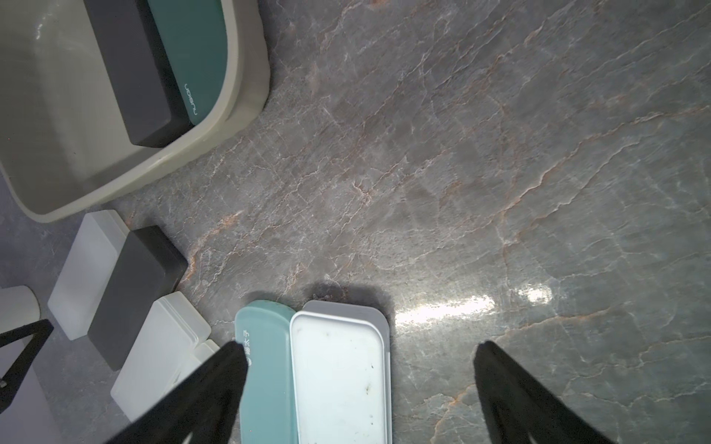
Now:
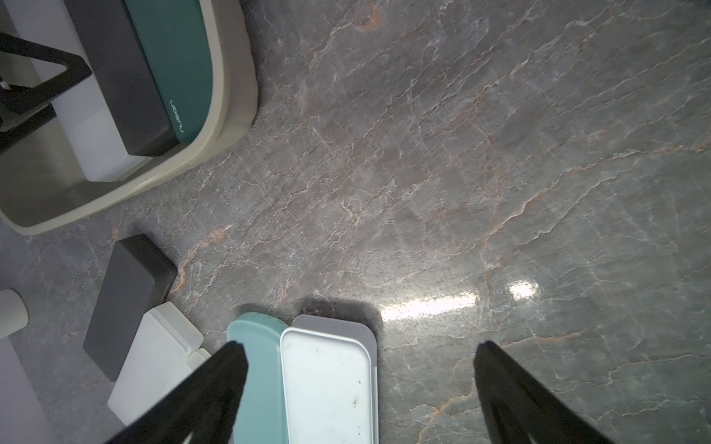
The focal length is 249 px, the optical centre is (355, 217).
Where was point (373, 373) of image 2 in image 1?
[386, 359]
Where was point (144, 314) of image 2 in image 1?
[154, 302]
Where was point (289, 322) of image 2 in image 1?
[298, 309]
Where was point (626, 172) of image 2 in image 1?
[649, 136]
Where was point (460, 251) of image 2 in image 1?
[476, 228]
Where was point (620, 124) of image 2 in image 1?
[641, 87]
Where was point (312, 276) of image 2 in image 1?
[323, 260]
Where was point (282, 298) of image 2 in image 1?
[292, 284]
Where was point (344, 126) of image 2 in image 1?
[355, 104]
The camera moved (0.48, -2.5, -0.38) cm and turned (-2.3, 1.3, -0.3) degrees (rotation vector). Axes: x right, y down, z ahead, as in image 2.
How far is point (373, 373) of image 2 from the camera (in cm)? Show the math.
Same point in image 1: (386, 359)
Lens distortion: small, but non-square pixels can throw off triangulation
Depth ≈ 21.7 cm
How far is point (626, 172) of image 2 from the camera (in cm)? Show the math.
Same point in image 1: (649, 136)
Lens distortion: small
With the camera's turn undone = (649, 136) rotated by (2.3, -1.3, 0.3) degrees = (640, 129)
Shift in y = 129 - 172 = -43 px
Pixels from centre = 129 - 217 = -88 px
Depth = (focal length * move down - pixels from centre * move ahead) / shift = (249 * (-2.5) - (-88) * (-0.38)) / (-43) = (-622.5 - 33.44) / (-43) = -655.94 / (-43) = 15.3 cm
